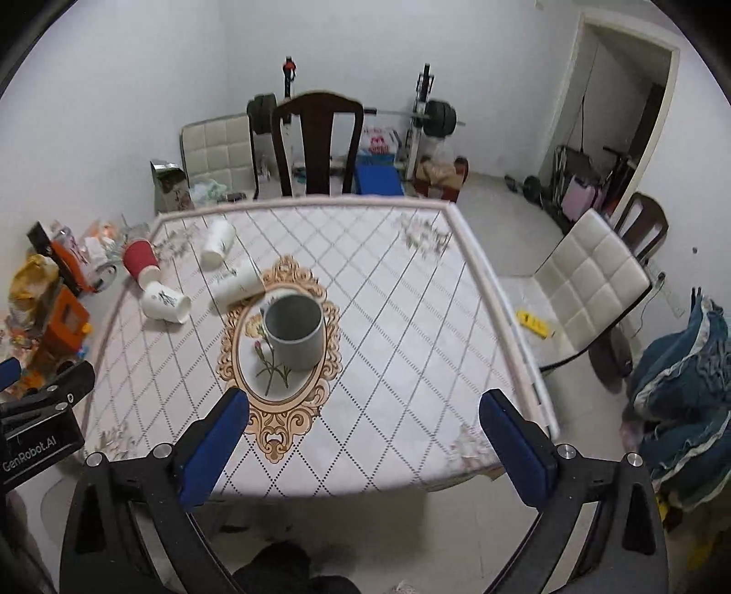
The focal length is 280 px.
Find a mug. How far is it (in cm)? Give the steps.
Location: (293, 322)
Opposite edges: (282, 296), (314, 366)
Size in the image = sqrt((314 - 282)^2 + (366 - 296)^2) = 77 px
Actual size ≈ 11.3 cm
Depth = focal length * actual size / size in the image = 280 * 11.3 / 77 = 41.1 cm
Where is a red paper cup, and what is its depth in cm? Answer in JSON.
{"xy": [140, 262], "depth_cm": 45.6}
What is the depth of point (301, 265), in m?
0.56
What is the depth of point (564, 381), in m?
1.21
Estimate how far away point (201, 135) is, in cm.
103.1
